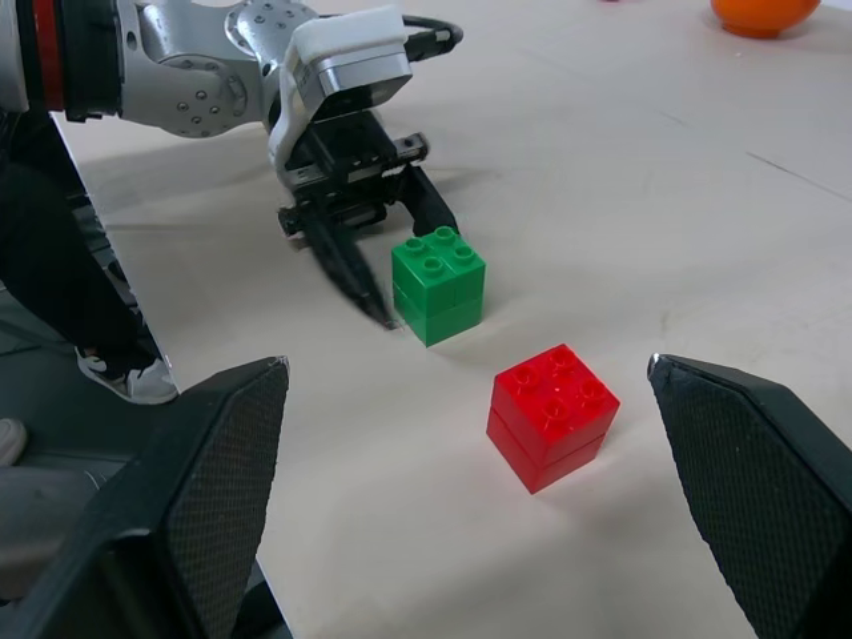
> how wide the green cube seen at x=439, y=286 is in centimetres?
4.7
> Width of the red cube seen at x=554, y=414 please. Give it in centimetres.
4.6
> Which has more distance from the camera: the red cube seen at x=554, y=414 or the green cube seen at x=439, y=286?
green cube
